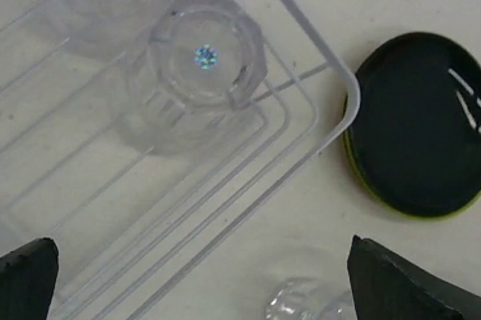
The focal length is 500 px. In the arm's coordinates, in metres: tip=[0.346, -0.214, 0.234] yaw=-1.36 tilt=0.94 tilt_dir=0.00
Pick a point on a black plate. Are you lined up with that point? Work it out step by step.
Black plate: at (422, 140)
Where the gripper would land if lowered straight down: (122, 249)
Gap right in the picture ≈ 0.238 m
Gap up in the picture ≈ 0.088 m
Picture right, in the arm's axes = (cos(yaw), sin(yaw)) = (cos(-1.36), sin(-1.36)) = (0.209, -0.978)
Picture up, in the arm's axes = (-sin(yaw), cos(yaw)) = (0.978, 0.209)
Move = gap right × picture right + gap up × picture up = 0.238 × (0.209, -0.978) + 0.088 × (0.978, 0.209) = (0.136, -0.214) m
Goal = tip + move = (0.346, -0.214) + (0.136, -0.214) = (0.482, -0.428) m
Length of the move = √(0.136² + (-0.214)²) = 0.254 m
Lined up (within 0.02 m)? 0.254 ≥ 0.02, so no
